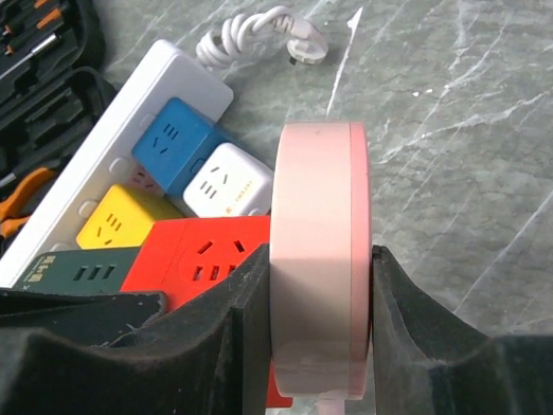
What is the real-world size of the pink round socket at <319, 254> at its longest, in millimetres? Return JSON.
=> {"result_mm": 87}
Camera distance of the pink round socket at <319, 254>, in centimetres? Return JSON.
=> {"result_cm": 12.5}
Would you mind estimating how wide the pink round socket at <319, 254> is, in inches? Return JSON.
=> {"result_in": 1.1}
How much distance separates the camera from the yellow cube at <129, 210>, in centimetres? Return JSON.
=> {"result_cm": 35.3}
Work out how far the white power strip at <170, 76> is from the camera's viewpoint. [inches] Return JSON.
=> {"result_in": 13.9}
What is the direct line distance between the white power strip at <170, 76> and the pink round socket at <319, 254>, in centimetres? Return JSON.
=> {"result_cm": 28.3}
